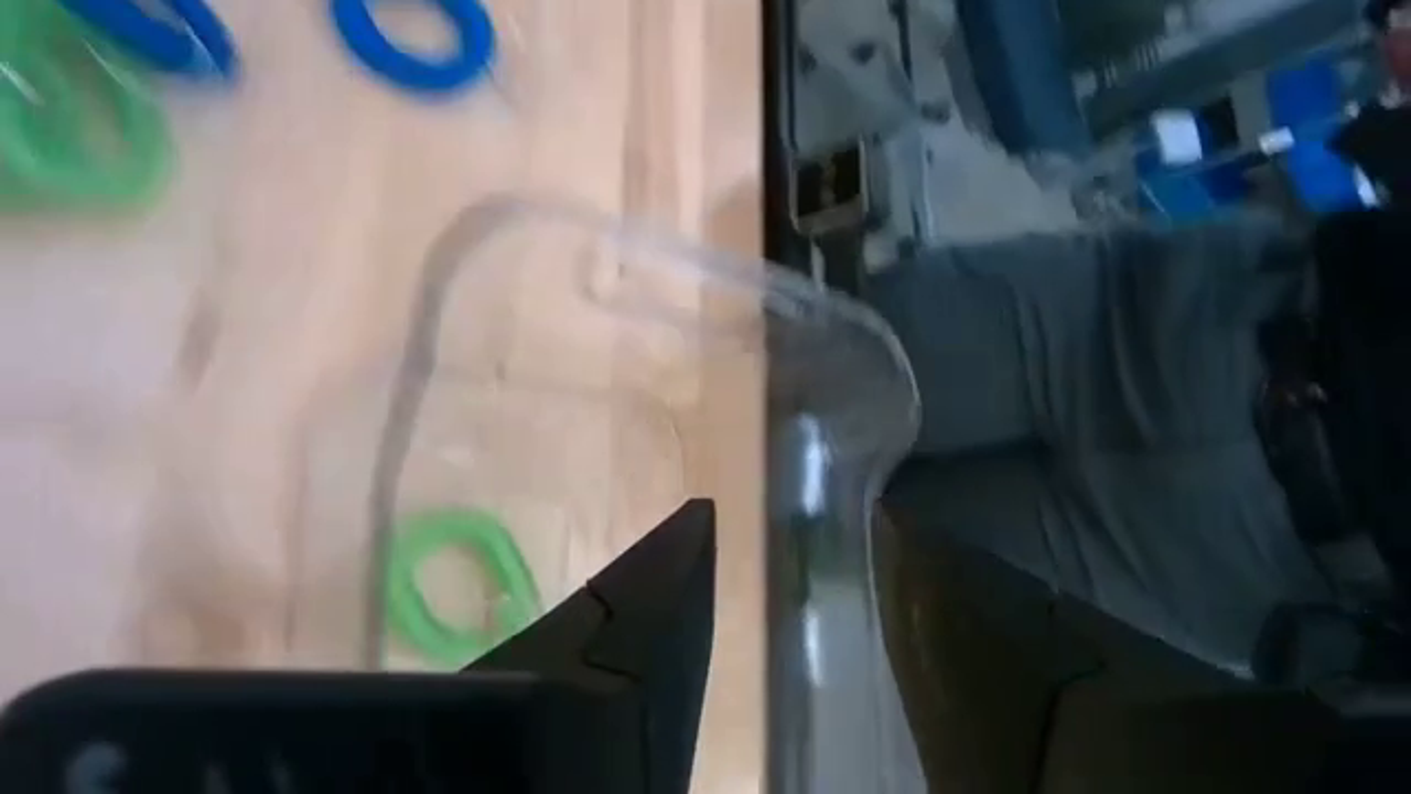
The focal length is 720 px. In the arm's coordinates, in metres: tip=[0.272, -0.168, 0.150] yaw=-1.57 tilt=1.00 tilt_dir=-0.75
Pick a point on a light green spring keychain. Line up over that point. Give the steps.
Light green spring keychain: at (84, 140)
Where the gripper would land: (370, 580)
Offset right in the image ≈ -0.088 m
Offset up in the image ≈ 0.103 m
Image right, in the arm's axes = (cos(yaw), sin(yaw)) = (cos(-1.57), sin(-1.57)) = (0.001, -1.000)
Image up, in the arm's axes = (-sin(yaw), cos(yaw)) = (1.000, 0.001)
Move = offset right × image right + offset up × image up = -0.088 × (0.001, -1.000) + 0.103 × (1.000, 0.001) = (0.103, 0.088) m
Target = tip + move = (0.272, -0.168) + (0.103, 0.088) = (0.375, -0.080) m
Distance to move = √(0.103² + 0.088²) = 0.135 m
Lined up to begin with (within 0.02 m)? 0.135 ≥ 0.02, so no
